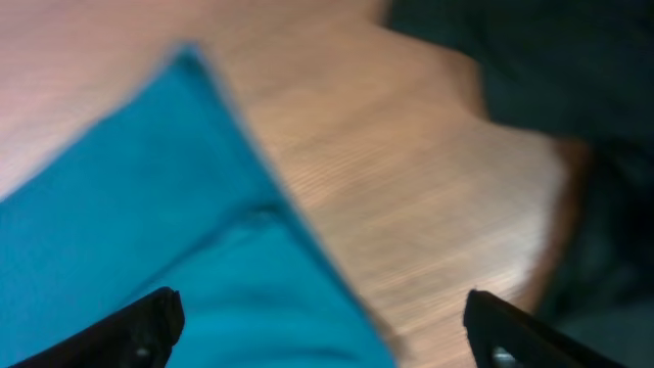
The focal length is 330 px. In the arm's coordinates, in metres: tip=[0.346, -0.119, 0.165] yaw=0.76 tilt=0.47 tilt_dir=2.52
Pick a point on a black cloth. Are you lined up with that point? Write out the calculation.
Black cloth: pixel (562, 51)
Going straight down, the gripper lands at: (344, 232)
Gap right in the picture ~ 0.148 m
Gap up in the picture ~ 0.130 m
Picture right, in the arm's axes = (cos(yaw), sin(yaw)) = (cos(0.76), sin(0.76)) = (0.725, 0.689)
Picture up, in the arm's axes = (-sin(yaw), cos(yaw)) = (-0.689, 0.725)
Move = gap right * picture right + gap up * picture up = 0.148 * (0.725, 0.689) + 0.130 * (-0.689, 0.725) = (0.018, 0.196) m
Goal = tip + move = (0.346, -0.119) + (0.018, 0.196) = (0.364, 0.077) m
Length of the move = sqrt(0.018**2 + 0.196**2) = 0.197 m
Lined up (within 0.02 m)? 0.197 >= 0.02, so no
